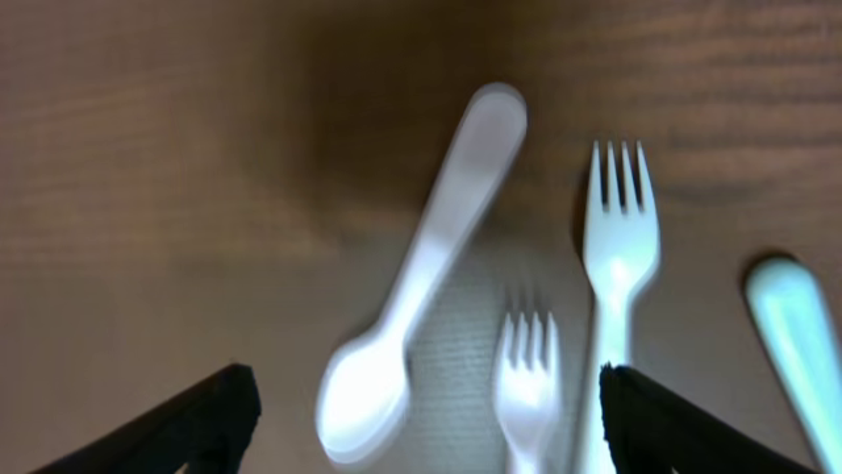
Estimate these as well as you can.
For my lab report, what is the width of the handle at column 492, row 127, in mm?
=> 20 mm.
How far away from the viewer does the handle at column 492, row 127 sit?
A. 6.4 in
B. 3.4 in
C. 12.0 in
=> A.
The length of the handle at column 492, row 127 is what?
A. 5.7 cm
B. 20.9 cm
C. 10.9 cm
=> C.
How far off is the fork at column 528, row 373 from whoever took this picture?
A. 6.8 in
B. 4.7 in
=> A.
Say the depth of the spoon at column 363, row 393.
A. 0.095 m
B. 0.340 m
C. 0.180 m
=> C.
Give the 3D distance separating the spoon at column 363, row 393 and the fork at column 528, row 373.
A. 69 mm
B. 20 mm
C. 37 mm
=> A.
